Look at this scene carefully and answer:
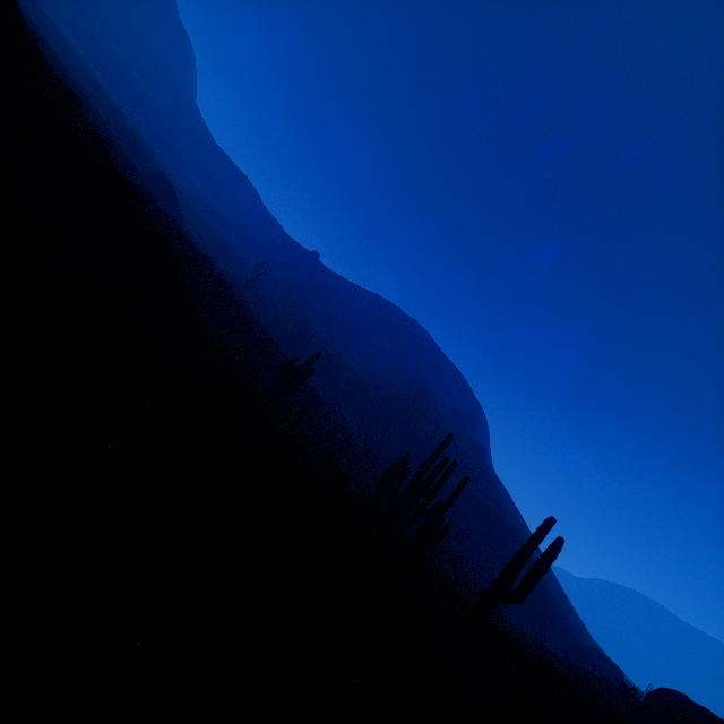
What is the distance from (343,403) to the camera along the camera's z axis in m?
51.2

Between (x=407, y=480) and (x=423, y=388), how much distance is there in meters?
26.9

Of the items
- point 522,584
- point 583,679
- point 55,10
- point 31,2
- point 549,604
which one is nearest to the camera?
point 522,584

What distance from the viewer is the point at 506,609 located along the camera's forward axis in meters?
37.3

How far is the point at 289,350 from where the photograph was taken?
5175 cm

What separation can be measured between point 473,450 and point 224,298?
5108 cm

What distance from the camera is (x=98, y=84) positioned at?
56500 mm

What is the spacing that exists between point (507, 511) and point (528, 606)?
17.5 meters

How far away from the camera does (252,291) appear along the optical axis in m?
64.0

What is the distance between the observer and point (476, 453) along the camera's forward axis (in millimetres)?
63094

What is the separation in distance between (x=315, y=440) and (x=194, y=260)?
1473 cm

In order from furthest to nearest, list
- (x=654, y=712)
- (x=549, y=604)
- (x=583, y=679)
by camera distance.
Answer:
(x=549, y=604) → (x=583, y=679) → (x=654, y=712)

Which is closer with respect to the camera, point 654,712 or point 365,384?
point 654,712

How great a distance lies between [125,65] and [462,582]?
4430 inches

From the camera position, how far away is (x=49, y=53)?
31.5 m

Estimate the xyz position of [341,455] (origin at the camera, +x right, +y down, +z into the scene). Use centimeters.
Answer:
(-170, 759, 2944)

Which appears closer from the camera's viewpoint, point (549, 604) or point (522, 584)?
point (522, 584)

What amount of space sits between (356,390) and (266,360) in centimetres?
3091

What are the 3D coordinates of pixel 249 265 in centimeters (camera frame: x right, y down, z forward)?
(-2285, -1964, 7350)

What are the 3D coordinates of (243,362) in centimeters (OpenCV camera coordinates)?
(-807, 4, 2472)

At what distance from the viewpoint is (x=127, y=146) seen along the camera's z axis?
162ft

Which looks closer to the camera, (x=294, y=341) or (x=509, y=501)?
(x=294, y=341)

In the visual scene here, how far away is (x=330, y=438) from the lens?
2994 cm
